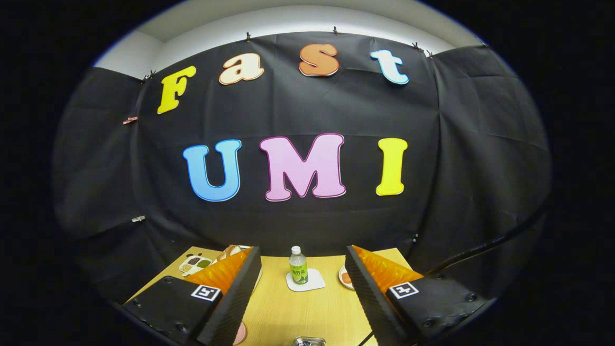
Of the point at (x=205, y=218) and the white coaster at (x=315, y=281), which sits deeper in the scene?
Answer: the point at (x=205, y=218)
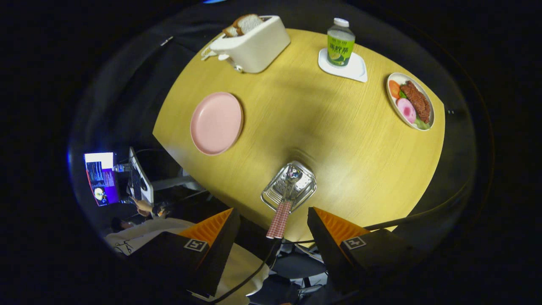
Of the bench at (x=338, y=140) and the pink plate at (x=216, y=123), which sits deeper in the scene?
Answer: the pink plate
